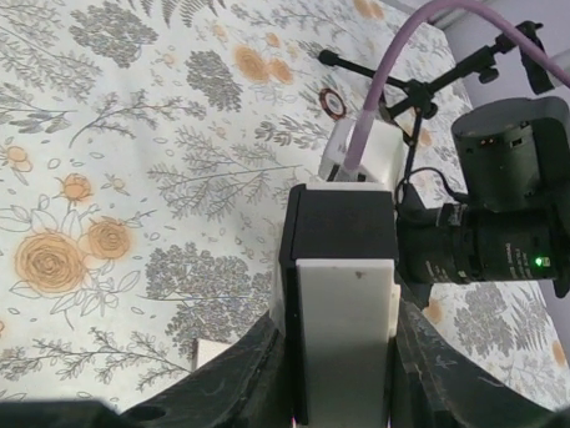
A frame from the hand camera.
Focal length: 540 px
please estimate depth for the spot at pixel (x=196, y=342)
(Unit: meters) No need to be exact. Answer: It's 0.38 meters away.
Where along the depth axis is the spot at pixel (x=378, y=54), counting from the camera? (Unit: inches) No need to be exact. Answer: About 29 inches.
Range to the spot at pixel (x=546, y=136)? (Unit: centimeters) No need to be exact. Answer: Approximately 30 centimeters.
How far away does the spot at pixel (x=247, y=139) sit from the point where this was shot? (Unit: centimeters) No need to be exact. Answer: Close to 50 centimeters.
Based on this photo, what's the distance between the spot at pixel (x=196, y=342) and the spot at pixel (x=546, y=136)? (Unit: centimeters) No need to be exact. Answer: 27 centimeters or so.
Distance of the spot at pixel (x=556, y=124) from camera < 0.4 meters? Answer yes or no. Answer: Yes
